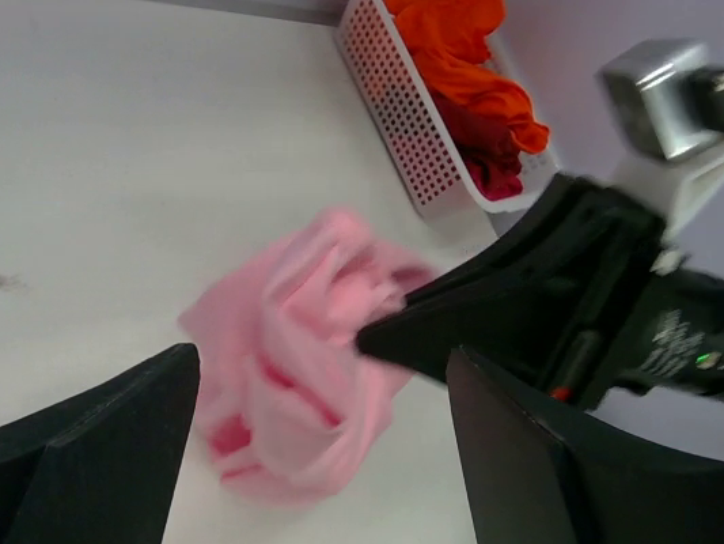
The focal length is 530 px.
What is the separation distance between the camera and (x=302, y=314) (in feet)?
0.646

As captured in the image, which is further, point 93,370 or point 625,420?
point 625,420

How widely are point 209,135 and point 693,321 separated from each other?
43.4cm

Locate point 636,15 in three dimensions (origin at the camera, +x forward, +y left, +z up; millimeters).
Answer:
(669, -335, 312)

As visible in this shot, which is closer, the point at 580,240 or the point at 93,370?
the point at 580,240

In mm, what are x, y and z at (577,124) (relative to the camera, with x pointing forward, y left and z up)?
(744, -295, 201)

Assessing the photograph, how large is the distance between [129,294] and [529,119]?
0.509 m

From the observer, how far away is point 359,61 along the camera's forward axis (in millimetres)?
672

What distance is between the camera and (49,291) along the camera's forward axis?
366mm

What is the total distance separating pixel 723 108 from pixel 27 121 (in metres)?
0.443

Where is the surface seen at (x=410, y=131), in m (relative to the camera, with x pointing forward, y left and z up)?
(0.630, -0.057, 0.164)

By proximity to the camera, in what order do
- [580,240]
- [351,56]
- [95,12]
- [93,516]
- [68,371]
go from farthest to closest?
1. [351,56]
2. [95,12]
3. [68,371]
4. [580,240]
5. [93,516]

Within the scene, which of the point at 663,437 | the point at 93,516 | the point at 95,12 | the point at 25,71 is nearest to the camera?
the point at 93,516

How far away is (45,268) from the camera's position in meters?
0.370

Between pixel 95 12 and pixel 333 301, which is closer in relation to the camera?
pixel 333 301

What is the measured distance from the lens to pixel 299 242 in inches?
7.97

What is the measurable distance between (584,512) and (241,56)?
60.1 centimetres

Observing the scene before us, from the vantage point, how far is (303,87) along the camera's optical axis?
62.7 cm

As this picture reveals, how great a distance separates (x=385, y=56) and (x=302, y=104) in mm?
111

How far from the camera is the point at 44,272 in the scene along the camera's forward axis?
36.9 cm

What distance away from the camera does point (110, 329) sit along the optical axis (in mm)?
383

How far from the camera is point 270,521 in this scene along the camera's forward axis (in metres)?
0.405

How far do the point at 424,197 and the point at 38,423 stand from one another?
1.951 feet
